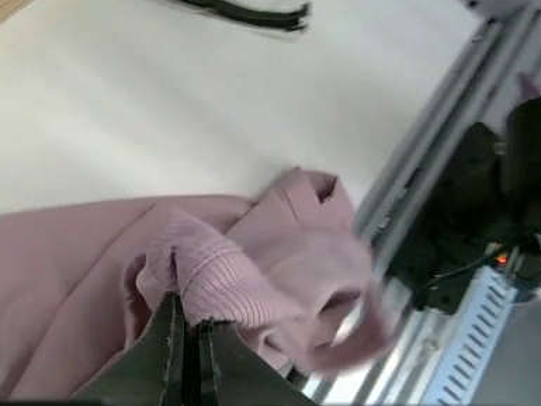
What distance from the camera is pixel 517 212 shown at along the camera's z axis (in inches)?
16.83

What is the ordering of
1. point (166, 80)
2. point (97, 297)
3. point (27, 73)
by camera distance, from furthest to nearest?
point (166, 80) → point (27, 73) → point (97, 297)

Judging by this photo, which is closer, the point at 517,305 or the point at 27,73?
the point at 27,73

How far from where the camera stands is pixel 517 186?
1.333ft

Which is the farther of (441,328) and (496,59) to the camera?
(496,59)

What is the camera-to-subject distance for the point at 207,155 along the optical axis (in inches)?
17.15

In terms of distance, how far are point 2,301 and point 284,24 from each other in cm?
33.7

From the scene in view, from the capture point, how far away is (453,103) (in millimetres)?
576

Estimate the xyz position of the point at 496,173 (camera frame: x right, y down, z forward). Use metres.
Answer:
(0.172, -0.022, 0.446)

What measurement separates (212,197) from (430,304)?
0.20m

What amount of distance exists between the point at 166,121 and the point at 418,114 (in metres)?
0.25

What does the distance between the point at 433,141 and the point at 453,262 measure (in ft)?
0.40

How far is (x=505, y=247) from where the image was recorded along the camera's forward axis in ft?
1.74

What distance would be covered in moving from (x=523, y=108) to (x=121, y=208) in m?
0.30

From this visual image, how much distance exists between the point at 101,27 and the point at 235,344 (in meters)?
0.40

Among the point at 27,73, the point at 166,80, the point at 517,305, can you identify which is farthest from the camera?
the point at 517,305

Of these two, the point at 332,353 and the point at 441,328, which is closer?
the point at 332,353

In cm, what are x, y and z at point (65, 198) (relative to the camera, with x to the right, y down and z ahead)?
(-14.5, -0.3, 37.6)

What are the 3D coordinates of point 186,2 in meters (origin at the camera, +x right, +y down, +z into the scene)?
(-0.073, -0.171, 0.472)

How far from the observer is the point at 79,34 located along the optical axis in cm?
42.6

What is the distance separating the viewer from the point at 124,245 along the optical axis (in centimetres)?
37.1

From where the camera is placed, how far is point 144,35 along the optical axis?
0.45 meters

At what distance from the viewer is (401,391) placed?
435 millimetres
